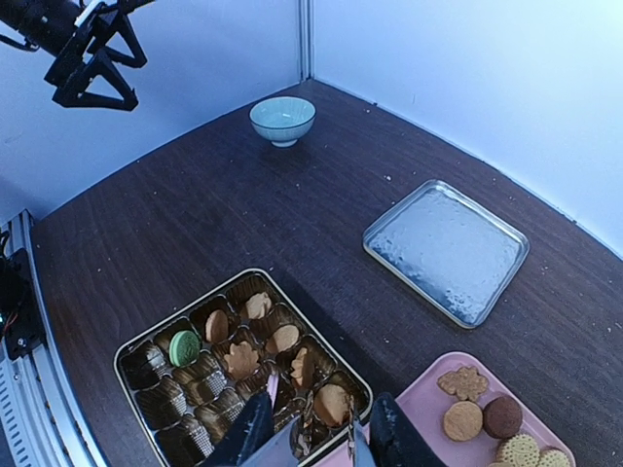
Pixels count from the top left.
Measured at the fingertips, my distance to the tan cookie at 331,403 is 19.4 centimeters.
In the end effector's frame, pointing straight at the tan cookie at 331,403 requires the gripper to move down.
